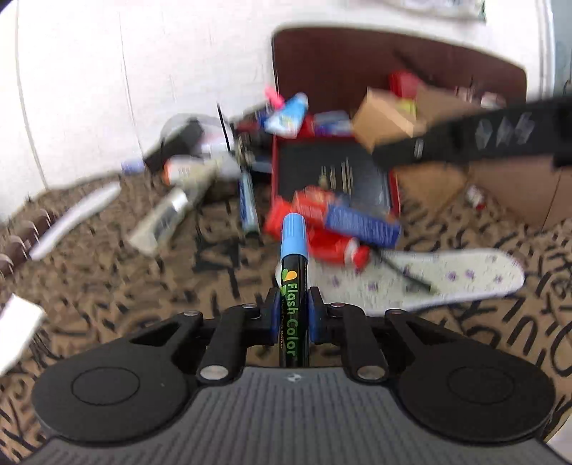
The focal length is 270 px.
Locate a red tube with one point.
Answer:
(322,240)

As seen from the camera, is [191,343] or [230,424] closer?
[230,424]

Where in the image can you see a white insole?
(440,279)

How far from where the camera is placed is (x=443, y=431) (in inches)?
1.47

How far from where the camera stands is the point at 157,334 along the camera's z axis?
0.254 ft

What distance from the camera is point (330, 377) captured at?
0.061 metres

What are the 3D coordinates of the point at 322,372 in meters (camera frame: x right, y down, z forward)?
(0.007, 0.035, 0.063)

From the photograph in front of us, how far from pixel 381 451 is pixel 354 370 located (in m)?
0.025

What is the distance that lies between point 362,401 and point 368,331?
0.101 ft

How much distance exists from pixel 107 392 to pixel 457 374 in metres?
0.088

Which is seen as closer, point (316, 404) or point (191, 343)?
point (316, 404)

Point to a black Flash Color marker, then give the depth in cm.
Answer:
(293, 286), 13.2 cm

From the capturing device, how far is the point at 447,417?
0.134ft

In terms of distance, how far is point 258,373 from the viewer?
63 mm

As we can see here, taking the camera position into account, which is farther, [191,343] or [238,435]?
[191,343]

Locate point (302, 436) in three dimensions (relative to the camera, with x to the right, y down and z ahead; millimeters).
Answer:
(1, 40, 42)

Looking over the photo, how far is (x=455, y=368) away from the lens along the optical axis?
0.180 feet

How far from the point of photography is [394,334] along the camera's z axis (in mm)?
80

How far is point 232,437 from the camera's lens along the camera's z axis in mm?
41
